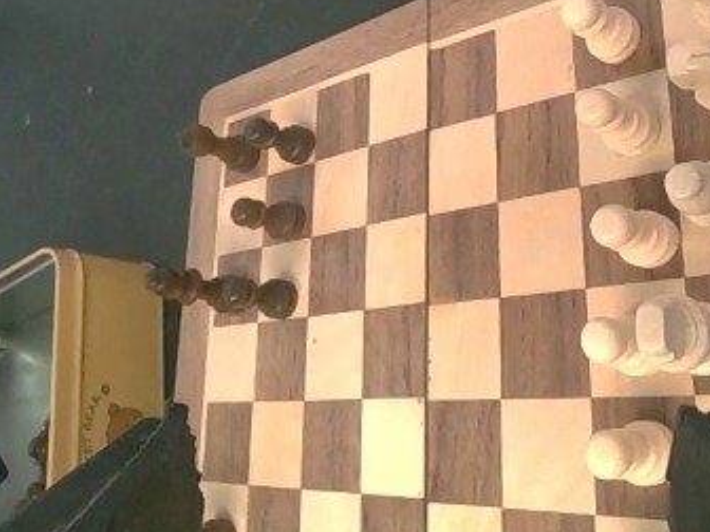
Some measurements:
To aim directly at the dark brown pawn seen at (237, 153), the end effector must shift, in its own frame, down.
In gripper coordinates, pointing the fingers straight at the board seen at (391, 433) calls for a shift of 1 centimeter left and 12 centimeters down.
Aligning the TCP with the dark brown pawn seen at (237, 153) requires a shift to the left.
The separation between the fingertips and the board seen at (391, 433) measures 18 centimeters.
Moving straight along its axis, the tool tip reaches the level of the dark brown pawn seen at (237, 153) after 24 centimeters.
